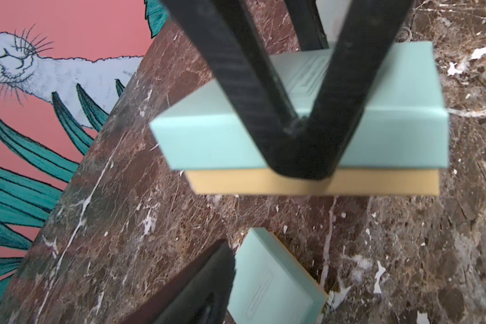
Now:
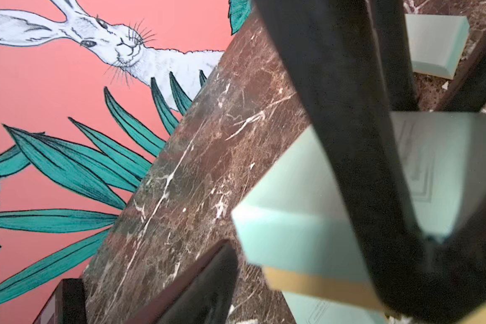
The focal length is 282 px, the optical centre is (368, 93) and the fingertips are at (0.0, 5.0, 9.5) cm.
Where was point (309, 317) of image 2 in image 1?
[247, 309]
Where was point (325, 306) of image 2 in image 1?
[262, 294]
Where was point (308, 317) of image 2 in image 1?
[246, 311]
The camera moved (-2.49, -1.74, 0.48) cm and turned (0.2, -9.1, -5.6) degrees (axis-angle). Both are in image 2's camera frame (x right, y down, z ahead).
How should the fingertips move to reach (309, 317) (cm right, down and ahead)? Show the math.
In image 1: (247, 309)
Lens distortion: small
With the camera's turn undone = (247, 309) rotated by (-0.2, 9.1, 5.6) degrees = (278, 288)
Shift in x = 278 - 309 = -31 px
Pixels from centre = 278 - 368 = -90 px
Depth = (focal length · move right - pixels from centre · move ahead) / shift = (282 · (-2.49) - (-90) · 0.48) / (-31) = (-702.18 - (-43.2)) / (-31) = -658.98 / (-31) = 21.3 cm
Right of the camera ≈ -4.4 cm
Down from the camera ≈ 15.8 cm
Offset = (right, down, depth) - fingertips = (-4.4, 15.8, 21.3) - (0.0, 5.0, 9.5) = (-4.4, 10.8, 11.8) cm
Between the fingers? no
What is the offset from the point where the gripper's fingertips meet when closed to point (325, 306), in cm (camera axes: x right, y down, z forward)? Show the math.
In image 1: (262, 294)
Lens distortion: small
With the camera's turn undone = (262, 294) rotated by (-0.2, 9.1, 5.6) degrees = (292, 277)
Shift in x = 292 - 325 = -33 px
Pixels from centre = 292 - 368 = -76 px
Depth = (focal length · move right - pixels from centre · move ahead) / shift = (282 · (-2.49) - (-76) · 0.48) / (-33) = (-702.18 - (-36.48)) / (-33) = -665.7 / (-33) = 20.2 cm
Right of the camera ≈ -3.1 cm
Down from the camera ≈ 14.3 cm
Offset = (right, down, depth) - fingertips = (-3.1, 14.3, 20.2) - (0.0, 5.0, 9.5) = (-3.1, 9.3, 10.7) cm
Between the fingers? no
